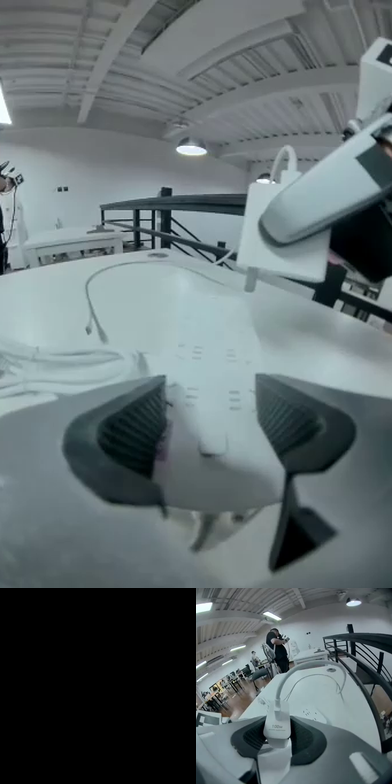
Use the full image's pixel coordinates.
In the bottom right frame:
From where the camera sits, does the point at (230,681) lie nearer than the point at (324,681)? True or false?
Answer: false
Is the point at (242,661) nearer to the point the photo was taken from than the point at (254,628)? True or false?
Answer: false
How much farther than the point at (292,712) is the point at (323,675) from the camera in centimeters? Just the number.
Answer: 16.2
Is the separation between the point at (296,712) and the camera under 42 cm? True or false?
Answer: true
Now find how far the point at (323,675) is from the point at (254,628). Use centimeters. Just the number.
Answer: 446.4
